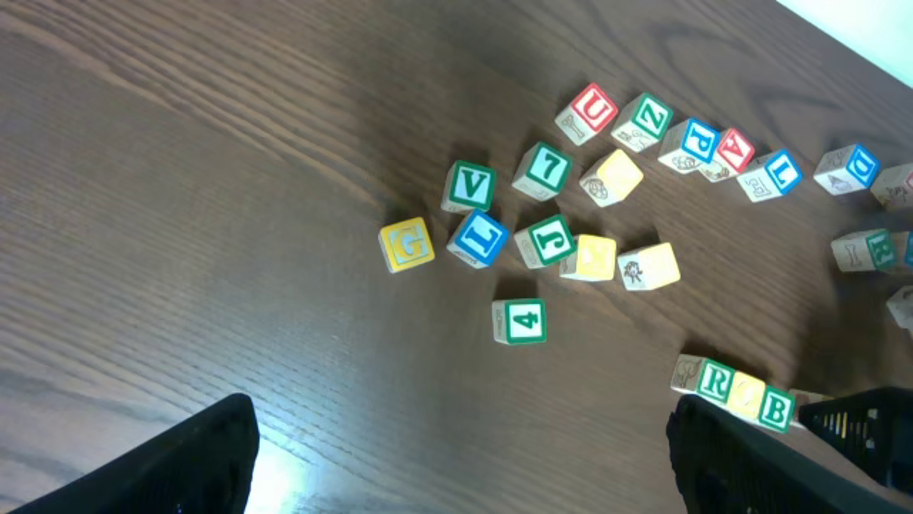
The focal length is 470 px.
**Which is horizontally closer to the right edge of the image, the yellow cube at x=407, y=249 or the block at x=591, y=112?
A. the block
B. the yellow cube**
A.

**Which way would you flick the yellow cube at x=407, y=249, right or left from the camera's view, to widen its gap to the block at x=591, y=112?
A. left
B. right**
A.

